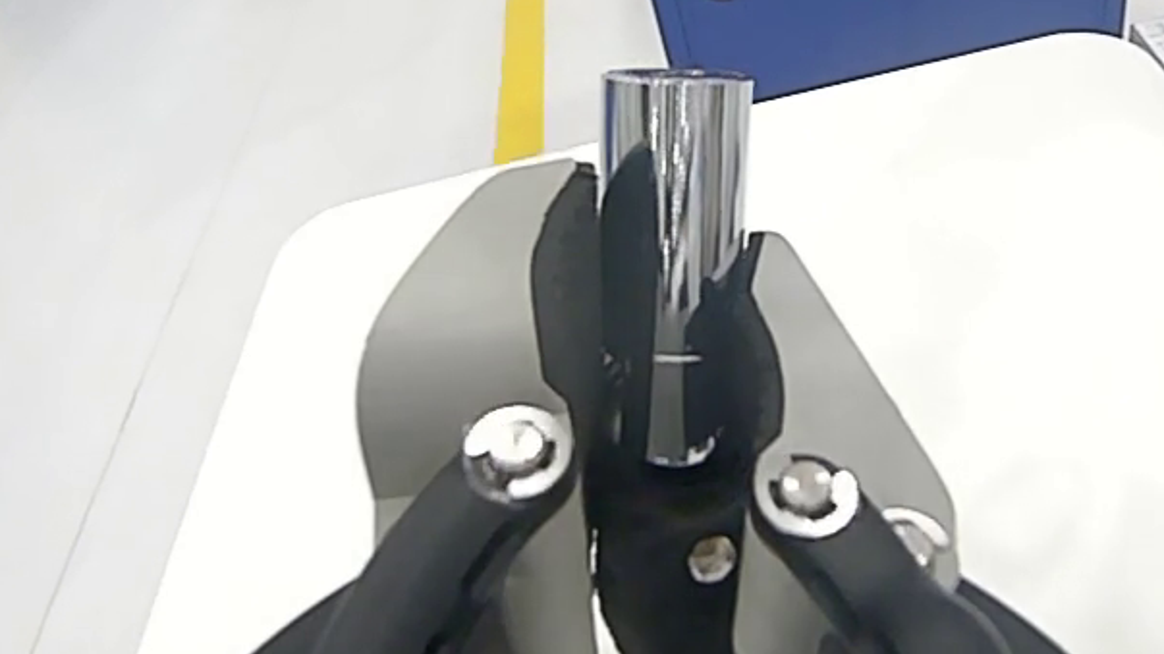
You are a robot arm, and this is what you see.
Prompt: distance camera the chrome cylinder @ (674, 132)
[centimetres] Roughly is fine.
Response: 12 centimetres.

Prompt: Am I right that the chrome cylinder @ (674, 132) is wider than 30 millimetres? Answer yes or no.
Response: No.

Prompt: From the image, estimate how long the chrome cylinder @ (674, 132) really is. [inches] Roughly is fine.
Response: 2 inches.

